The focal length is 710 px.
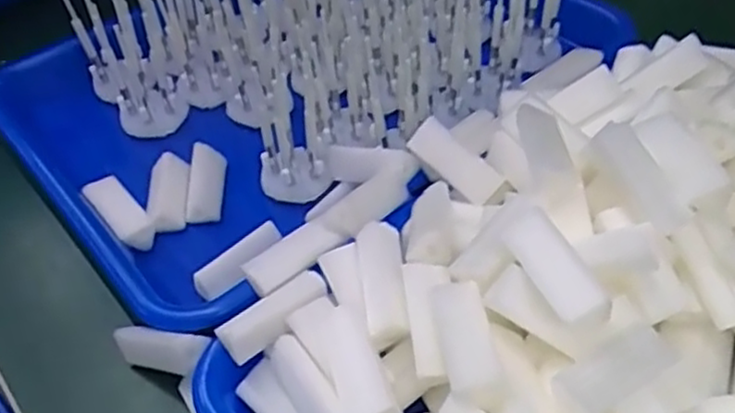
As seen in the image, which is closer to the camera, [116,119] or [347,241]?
[347,241]

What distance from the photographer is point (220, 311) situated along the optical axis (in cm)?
30.3

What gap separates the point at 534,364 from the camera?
0.260 m

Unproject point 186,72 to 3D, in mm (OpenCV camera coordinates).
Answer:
(-108, -80, 422)

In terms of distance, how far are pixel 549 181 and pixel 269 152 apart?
0.152 meters

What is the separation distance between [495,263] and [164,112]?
0.240 metres

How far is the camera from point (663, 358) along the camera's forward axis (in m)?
0.244

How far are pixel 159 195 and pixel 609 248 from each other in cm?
22.7

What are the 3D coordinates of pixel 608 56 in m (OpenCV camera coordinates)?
(0.134, -0.084, 0.393)

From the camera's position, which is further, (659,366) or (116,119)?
(116,119)

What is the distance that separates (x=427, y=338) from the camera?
0.854ft

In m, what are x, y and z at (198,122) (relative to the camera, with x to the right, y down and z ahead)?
(-0.103, -0.051, 0.430)

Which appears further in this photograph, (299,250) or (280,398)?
(299,250)

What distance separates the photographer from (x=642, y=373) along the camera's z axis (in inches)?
9.30

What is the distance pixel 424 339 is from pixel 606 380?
0.213ft

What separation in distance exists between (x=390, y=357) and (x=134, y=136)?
224 mm

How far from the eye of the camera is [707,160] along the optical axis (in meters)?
0.277

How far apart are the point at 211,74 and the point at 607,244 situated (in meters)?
0.260

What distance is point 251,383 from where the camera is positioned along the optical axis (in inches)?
11.22

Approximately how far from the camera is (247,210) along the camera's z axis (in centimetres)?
38.2

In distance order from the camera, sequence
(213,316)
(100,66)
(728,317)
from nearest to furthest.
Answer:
(728,317)
(213,316)
(100,66)

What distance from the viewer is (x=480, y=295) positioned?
10.28 inches

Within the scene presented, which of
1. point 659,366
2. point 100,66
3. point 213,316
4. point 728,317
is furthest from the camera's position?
point 100,66
